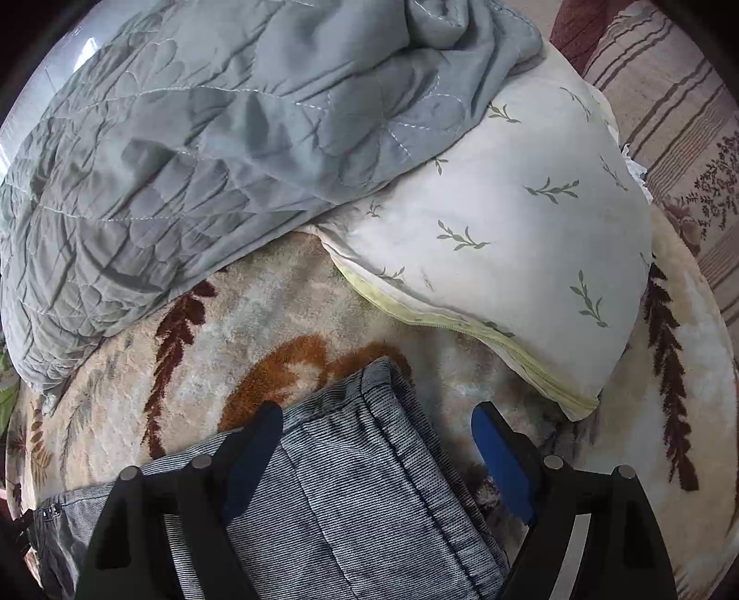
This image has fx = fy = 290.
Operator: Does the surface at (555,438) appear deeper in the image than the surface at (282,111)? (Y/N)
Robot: Y
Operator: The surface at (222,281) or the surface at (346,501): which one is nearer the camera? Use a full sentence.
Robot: Out of the surface at (222,281) and the surface at (346,501), closest to the camera is the surface at (346,501).
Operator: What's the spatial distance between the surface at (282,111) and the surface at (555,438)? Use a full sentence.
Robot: As the crow flies, the surface at (282,111) to the surface at (555,438) is 7.9 inches.
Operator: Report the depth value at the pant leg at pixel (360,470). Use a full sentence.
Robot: The camera's distance to the pant leg at pixel (360,470) comes out to 4.7 inches.
